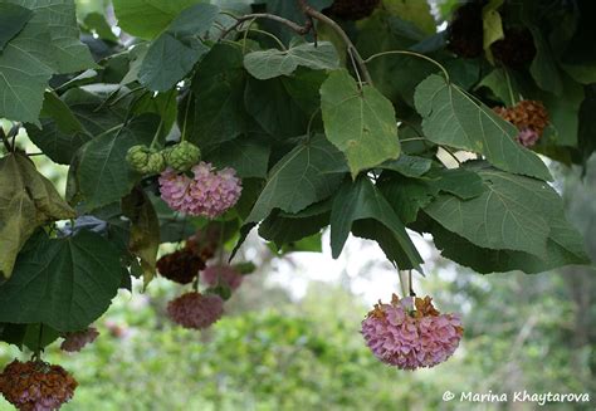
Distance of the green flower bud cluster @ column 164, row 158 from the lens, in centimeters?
Depth: 176.3cm.
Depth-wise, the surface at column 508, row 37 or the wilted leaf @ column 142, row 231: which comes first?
Pretty sure it's the wilted leaf @ column 142, row 231.
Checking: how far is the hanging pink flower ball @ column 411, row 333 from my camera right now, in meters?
Maybe 1.660m.
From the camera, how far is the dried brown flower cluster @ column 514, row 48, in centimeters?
Roughly 223.7cm.
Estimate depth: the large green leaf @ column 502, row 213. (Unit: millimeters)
About 1644mm from the camera.
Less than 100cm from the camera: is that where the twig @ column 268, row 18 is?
no
